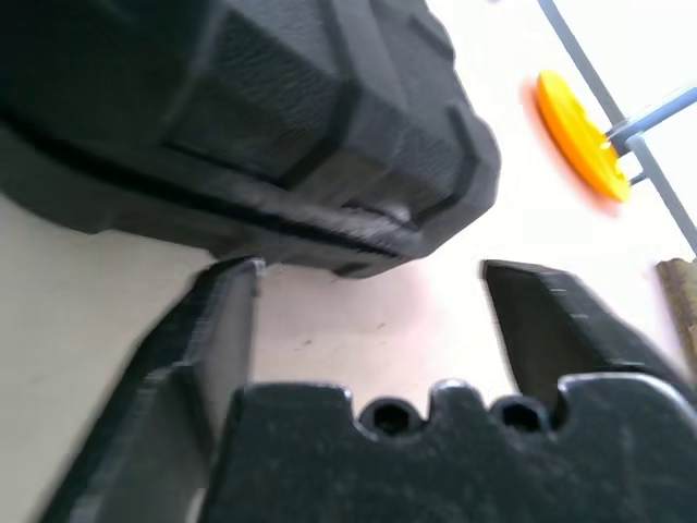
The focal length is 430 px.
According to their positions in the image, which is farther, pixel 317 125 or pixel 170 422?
pixel 317 125

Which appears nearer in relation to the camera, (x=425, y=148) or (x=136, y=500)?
(x=136, y=500)

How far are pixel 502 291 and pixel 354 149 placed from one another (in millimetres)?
46

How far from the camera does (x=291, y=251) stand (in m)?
0.13

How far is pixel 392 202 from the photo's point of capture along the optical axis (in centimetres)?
12.5

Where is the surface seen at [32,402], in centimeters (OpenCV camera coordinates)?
(-6.6, 3.1, 8.9)

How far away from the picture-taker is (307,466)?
0.05 m

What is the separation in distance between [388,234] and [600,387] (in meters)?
0.08

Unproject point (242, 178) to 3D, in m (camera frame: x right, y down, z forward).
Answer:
(-0.022, -0.017, 0.094)

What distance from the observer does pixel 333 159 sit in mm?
91

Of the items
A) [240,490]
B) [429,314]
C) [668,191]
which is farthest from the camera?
[668,191]

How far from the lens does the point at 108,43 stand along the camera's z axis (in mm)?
70

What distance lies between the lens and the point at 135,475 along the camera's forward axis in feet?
0.17

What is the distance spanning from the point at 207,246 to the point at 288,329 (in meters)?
0.04

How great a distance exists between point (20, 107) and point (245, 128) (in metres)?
0.04

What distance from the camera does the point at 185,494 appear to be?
0.217ft

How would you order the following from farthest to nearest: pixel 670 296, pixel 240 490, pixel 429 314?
pixel 670 296, pixel 429 314, pixel 240 490

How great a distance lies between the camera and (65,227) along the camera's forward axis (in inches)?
4.17

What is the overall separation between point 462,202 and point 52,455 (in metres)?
0.12

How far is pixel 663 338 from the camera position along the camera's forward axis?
401 mm

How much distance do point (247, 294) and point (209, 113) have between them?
3.7 centimetres

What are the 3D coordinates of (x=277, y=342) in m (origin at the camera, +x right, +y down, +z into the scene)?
(-0.020, 0.026, 0.130)
